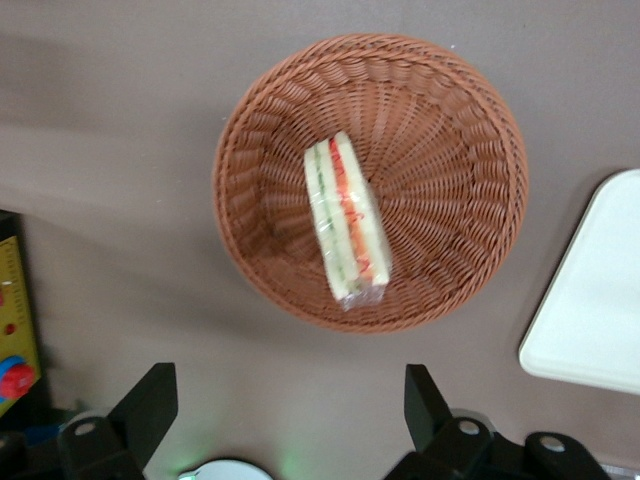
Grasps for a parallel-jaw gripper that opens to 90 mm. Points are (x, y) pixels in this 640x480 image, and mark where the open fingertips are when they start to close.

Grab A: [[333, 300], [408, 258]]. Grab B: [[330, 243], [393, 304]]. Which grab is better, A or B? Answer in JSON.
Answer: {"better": "A", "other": "slips"}

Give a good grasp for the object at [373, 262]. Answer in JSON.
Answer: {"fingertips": [[307, 264], [404, 242]]}

